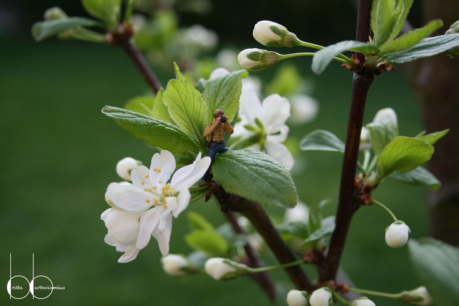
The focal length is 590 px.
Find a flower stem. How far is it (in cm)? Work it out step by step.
Location: (276, 267)
Opposite edges: (249, 271), (304, 261)
Apparent size = sqrt((304 - 249)**2 + (271 - 261)**2) = 56 px
Actual size ~ 1.7 cm
Depth = focal length * actual size / apparent size = 590 * 1.7 / 56 = 17.9 cm
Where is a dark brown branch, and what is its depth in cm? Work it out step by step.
Location: (266, 234)
Opposite edges: (222, 187), (314, 289)
Apparent size = sqrt((314 - 222)**2 + (289 - 187)**2) = 137 px
Actual size ~ 4.1 cm
Depth = focal length * actual size / apparent size = 590 * 4.1 / 137 = 17.7 cm
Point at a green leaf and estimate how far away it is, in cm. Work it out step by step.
Location: (152, 130)
Opposite edges: (102, 108), (198, 150)
Apparent size = sqrt((198 - 102)**2 + (150 - 108)**2) = 105 px
Actual size ~ 2.7 cm
Depth = focal length * actual size / apparent size = 590 * 2.7 / 105 = 15.2 cm
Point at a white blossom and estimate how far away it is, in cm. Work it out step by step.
Location: (157, 196)
Opposite edges: (135, 246), (199, 153)
Apparent size = sqrt((199 - 135)**2 + (246 - 153)**2) = 113 px
Actual size ~ 2.9 cm
Depth = focal length * actual size / apparent size = 590 * 2.9 / 113 = 15.1 cm
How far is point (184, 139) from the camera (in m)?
0.16
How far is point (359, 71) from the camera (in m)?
0.15
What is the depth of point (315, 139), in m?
0.19
